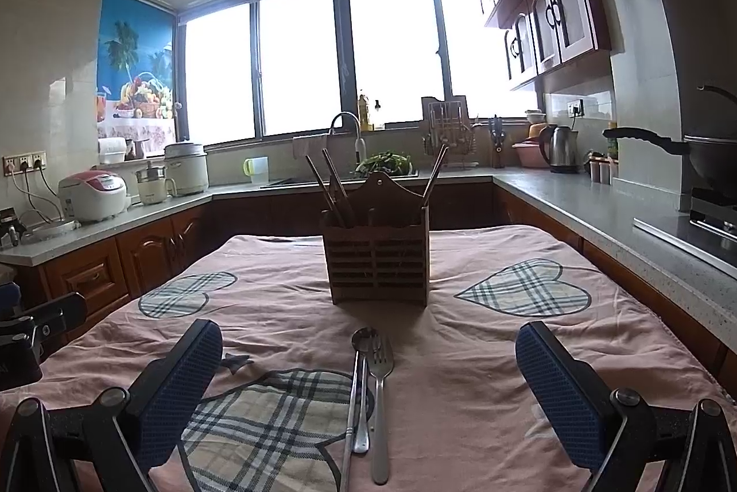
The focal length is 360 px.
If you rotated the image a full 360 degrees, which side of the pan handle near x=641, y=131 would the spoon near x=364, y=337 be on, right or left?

left

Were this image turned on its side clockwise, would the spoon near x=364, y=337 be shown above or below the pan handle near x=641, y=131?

above

